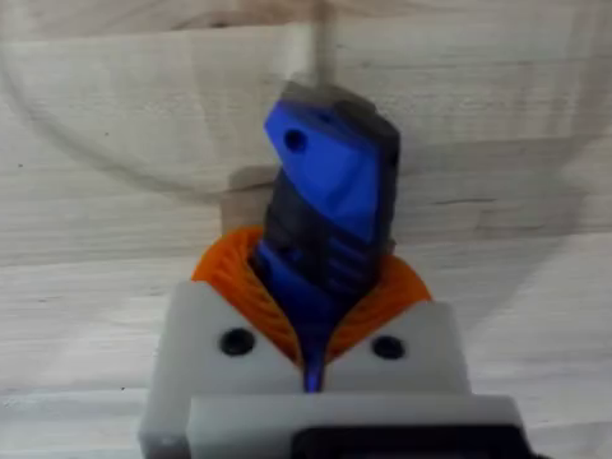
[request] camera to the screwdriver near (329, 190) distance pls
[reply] 6.3 inches
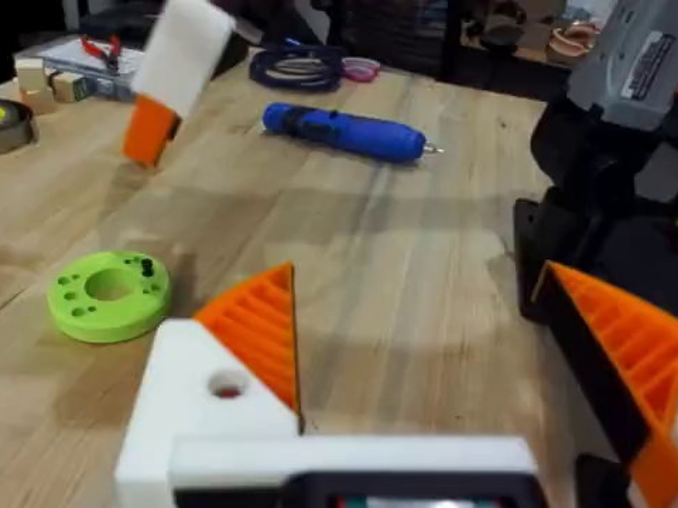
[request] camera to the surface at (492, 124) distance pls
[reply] 31.1 inches
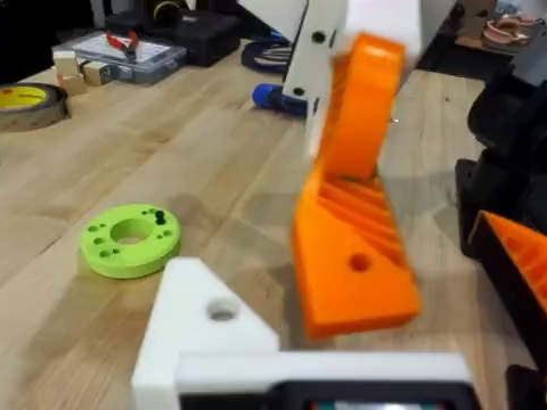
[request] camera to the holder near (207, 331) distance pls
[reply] 4.8 inches
